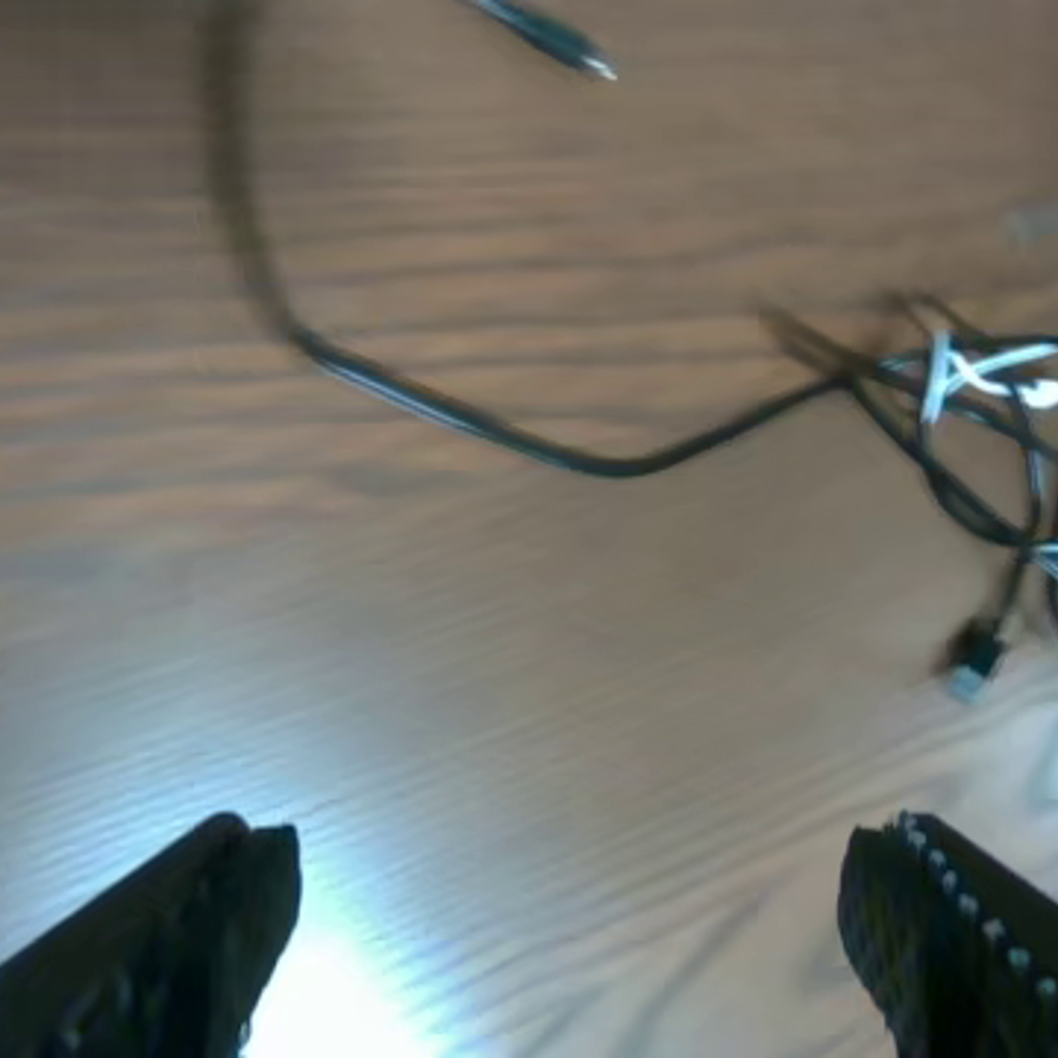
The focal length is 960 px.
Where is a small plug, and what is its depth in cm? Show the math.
Position in the image: (977, 648)
Opposite edges: (954, 695), (991, 621)
Size in pixels = √((991 - 954)² + (695 - 621)²) = 83 px
True size ≈ 3.6 cm
Depth = focal length · true size / size in pixels = 960 · 3.6 / 83 = 41.6 cm
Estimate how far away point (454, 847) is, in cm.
29.8
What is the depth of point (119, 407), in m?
0.246
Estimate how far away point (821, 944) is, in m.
0.377
